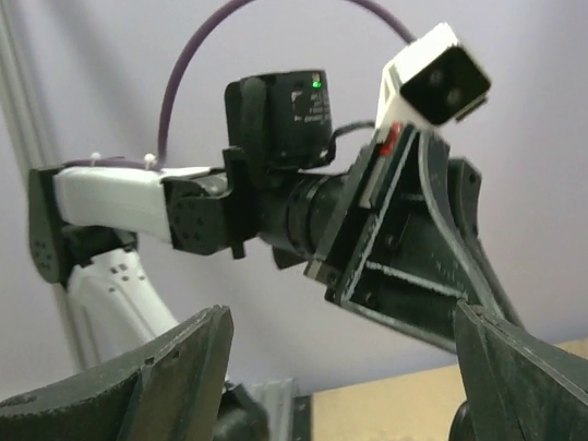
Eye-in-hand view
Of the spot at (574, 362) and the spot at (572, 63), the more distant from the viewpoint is the spot at (572, 63).
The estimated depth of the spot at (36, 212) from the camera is 50.4 centimeters.
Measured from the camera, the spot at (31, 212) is 51.3 centimeters away.
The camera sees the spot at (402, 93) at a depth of 25.5 centimeters.
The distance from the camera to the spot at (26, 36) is 70.1 centimeters.
